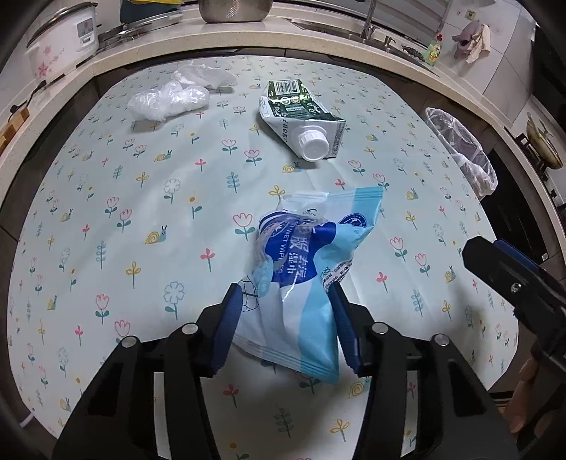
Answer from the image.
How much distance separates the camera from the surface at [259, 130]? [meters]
0.228 meters.

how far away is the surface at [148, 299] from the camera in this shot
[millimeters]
128 millimeters.

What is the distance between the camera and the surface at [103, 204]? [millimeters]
158 millimeters.

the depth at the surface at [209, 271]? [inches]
5.7 inches.

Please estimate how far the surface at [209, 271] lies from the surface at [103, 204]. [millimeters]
137 millimeters.

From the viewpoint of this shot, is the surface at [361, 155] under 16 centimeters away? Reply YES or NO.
NO.

